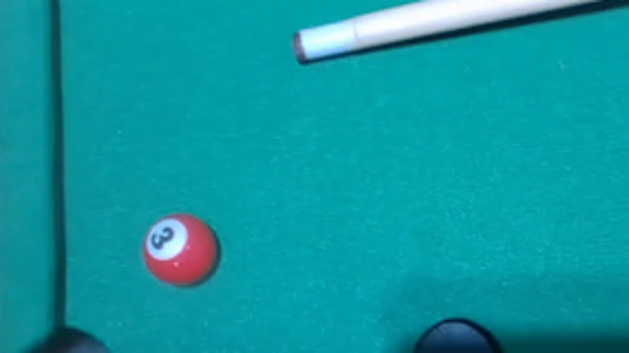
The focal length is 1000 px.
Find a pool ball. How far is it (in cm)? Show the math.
Location: (182, 245)
Edges: (144, 250), (217, 250)
Size in the image = 217 - 144 = 73 px
Actual size ≈ 2.6 cm
Distance from the camera = focal length * actual size / size in the image = 1000 * 2.6 / 73 = 35.6 cm
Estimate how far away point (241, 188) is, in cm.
37.1
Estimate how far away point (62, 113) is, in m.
0.370
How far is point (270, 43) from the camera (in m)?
0.370
